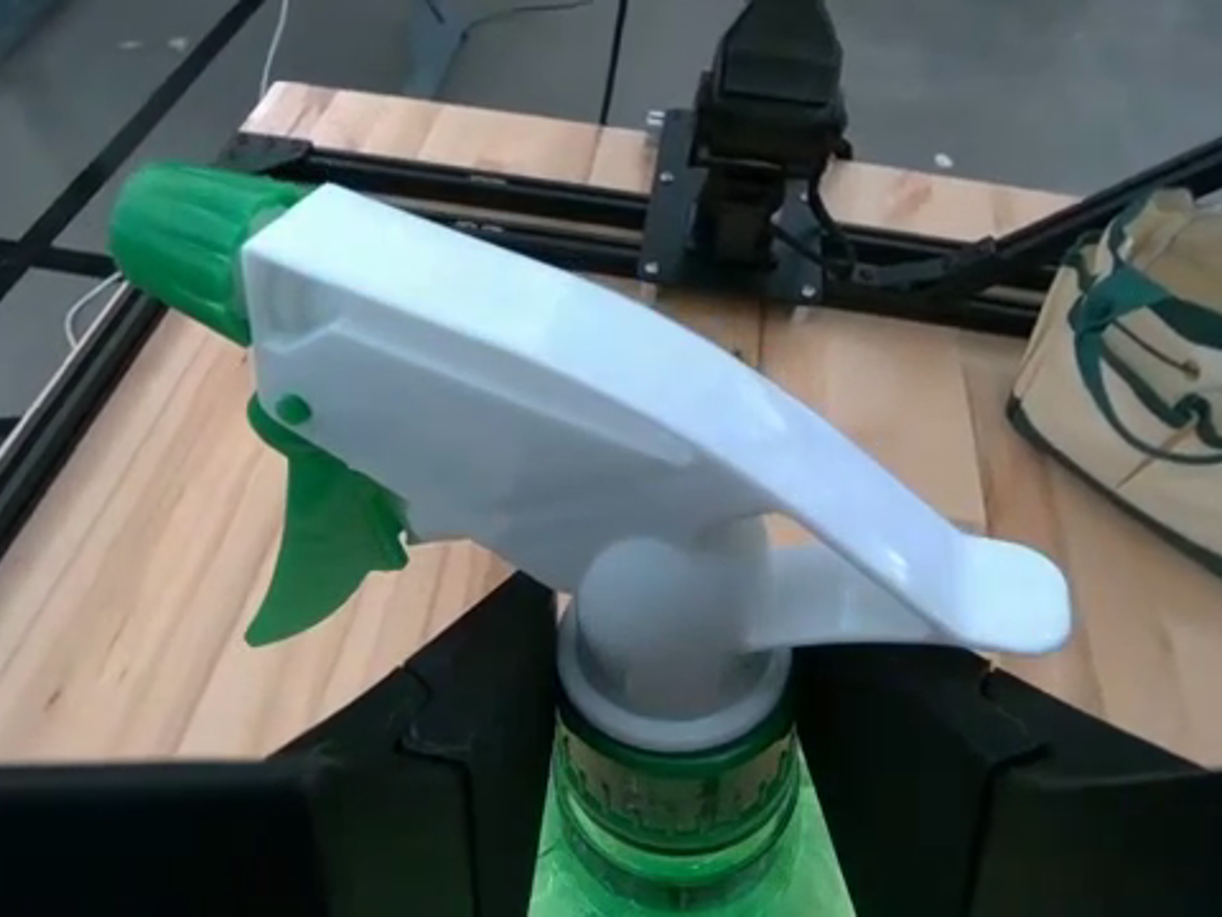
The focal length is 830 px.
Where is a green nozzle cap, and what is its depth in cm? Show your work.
Pixel: (194, 212)
Opposite edges: (171, 304), (220, 170)
Apparent span = sqrt((220 - 171)**2 + (304 - 170)**2) = 143 px
True span ~ 1.3 cm
Depth = focal length * true span / apparent span = 830 * 1.3 / 143 = 7.5 cm
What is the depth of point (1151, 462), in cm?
44.9
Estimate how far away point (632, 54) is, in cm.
248.6
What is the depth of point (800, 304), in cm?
56.3
